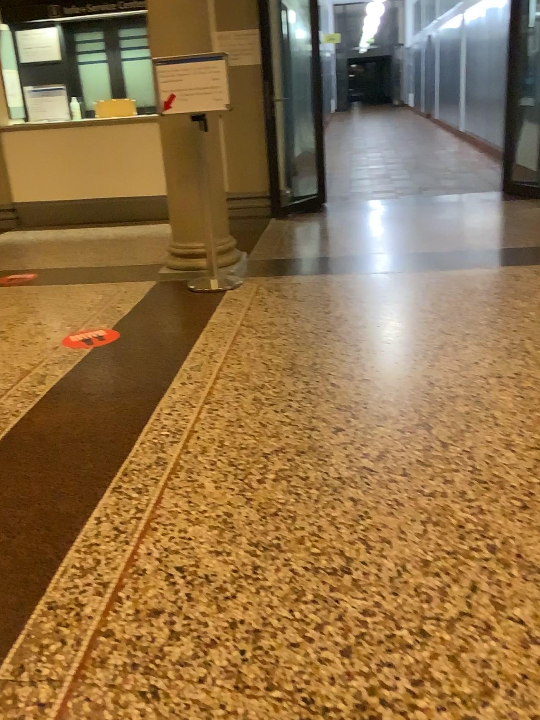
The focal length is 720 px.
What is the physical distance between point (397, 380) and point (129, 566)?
1.45 m

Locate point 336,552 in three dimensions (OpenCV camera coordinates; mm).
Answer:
(174, 506, 1905)

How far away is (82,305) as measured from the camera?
4.28m

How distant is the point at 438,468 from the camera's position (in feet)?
7.48

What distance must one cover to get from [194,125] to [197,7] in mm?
724

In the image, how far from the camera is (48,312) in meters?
4.20

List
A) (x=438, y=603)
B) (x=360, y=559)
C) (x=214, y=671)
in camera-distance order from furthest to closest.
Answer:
(x=360, y=559) > (x=438, y=603) > (x=214, y=671)

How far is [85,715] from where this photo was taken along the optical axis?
4.78 feet

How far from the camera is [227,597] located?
176cm

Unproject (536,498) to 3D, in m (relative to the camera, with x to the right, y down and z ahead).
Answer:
(0.76, 0.39, 2.07)

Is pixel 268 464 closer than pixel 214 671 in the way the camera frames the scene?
No

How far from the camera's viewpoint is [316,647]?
5.22 ft

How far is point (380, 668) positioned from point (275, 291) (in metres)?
2.92

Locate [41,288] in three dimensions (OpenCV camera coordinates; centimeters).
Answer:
(-151, -47, 471)

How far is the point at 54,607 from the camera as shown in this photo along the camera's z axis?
5.79 feet

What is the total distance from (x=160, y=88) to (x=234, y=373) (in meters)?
2.04

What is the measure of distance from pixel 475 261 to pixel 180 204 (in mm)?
1920

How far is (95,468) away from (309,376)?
102 cm

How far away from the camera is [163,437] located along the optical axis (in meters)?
2.59

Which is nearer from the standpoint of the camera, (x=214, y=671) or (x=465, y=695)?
(x=465, y=695)

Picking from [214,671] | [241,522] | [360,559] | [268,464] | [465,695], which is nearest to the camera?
[465,695]

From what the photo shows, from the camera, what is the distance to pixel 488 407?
8.69ft

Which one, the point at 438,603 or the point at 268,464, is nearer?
the point at 438,603
